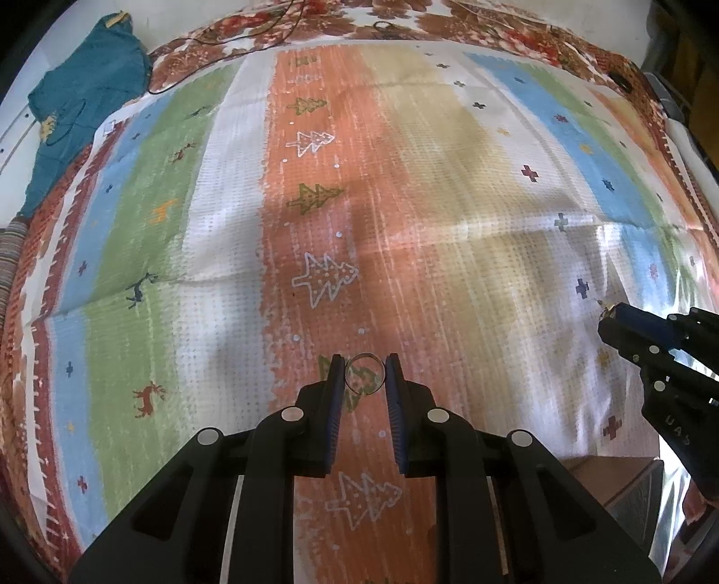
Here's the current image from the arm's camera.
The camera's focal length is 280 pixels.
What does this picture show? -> A black gripper holds a small thin ring above a colourful striped cloth printed with trees and animals, while another black robotic arm reaches in from the right.
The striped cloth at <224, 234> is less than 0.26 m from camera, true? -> yes
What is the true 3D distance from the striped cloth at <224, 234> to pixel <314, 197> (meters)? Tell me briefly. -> Close to 0.07 m.
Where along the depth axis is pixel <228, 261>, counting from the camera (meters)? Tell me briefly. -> 0.17 m or so.
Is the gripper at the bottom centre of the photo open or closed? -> Nearly closed, holding a ring
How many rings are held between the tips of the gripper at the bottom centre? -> There is one ring between the tips.
